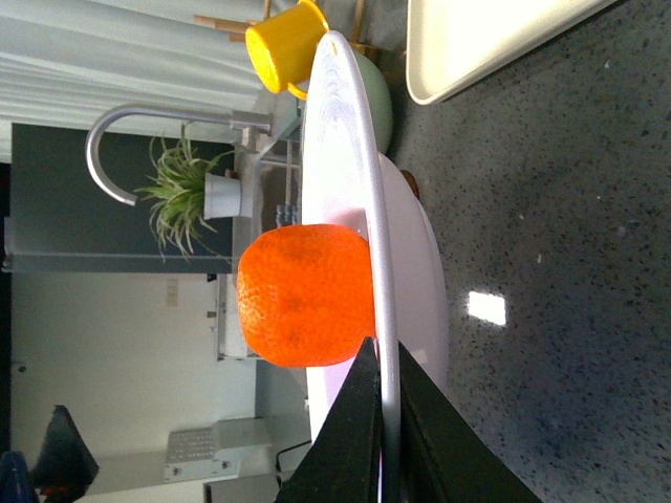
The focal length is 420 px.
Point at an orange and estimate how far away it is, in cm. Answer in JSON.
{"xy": [306, 311], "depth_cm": 15.0}
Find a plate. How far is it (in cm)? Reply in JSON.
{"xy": [415, 306], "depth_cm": 11.7}
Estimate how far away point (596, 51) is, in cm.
17.5
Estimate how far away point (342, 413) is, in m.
0.07
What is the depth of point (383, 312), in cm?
8.0
